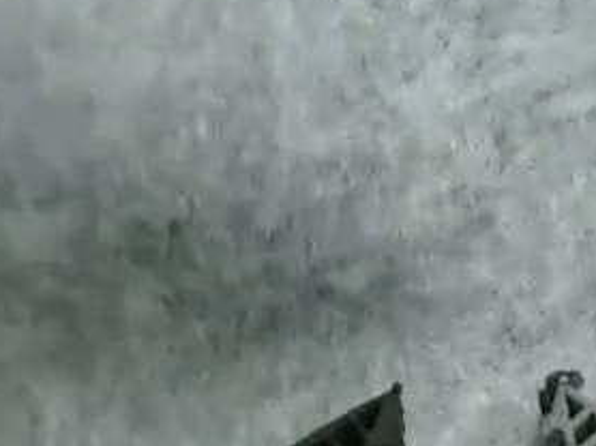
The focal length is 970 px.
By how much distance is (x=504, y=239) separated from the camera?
159 millimetres

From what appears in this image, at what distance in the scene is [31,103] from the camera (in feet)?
0.60

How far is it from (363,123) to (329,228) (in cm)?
1.9

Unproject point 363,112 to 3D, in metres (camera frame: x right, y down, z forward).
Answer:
(0.011, -0.019, 0.166)

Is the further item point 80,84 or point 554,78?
point 80,84

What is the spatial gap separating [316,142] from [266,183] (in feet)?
0.04

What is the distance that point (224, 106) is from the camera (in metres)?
0.17

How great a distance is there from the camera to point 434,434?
0.533 ft

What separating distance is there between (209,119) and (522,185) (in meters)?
0.06

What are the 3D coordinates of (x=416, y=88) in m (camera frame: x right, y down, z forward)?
(0.020, -0.023, 0.163)

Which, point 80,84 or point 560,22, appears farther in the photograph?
point 80,84

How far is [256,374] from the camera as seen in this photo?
0.560 ft

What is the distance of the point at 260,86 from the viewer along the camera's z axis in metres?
0.17

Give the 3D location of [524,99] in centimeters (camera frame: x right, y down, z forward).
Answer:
(3.7, -2.1, 15.8)

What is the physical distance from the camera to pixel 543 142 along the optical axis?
157 millimetres

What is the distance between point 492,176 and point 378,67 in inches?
1.06

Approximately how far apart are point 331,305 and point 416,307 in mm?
15

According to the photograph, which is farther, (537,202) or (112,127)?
(112,127)

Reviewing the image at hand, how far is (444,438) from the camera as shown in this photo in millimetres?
162

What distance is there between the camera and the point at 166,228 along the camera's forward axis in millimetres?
175
